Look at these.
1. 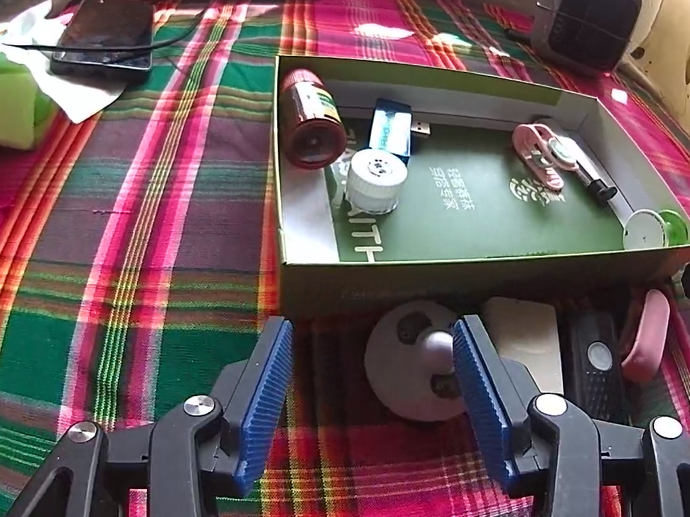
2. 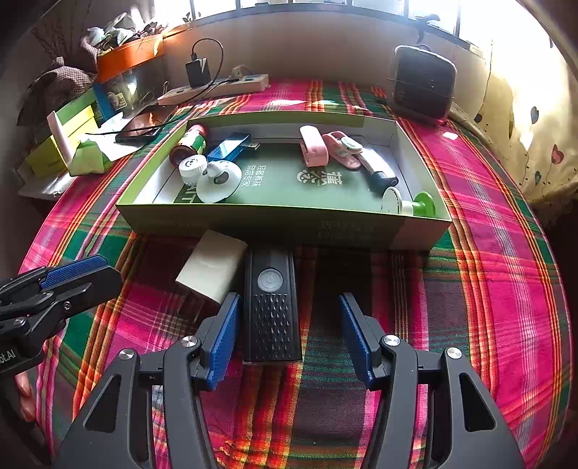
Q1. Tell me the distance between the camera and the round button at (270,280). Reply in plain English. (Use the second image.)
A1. That's 0.11 m.

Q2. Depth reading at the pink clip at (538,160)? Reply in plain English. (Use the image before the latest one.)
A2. Somewhere near 0.25 m.

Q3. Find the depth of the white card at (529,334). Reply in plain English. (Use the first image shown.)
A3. 0.14 m or so.

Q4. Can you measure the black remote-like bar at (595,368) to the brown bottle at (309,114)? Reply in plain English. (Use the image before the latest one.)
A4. 0.17 m

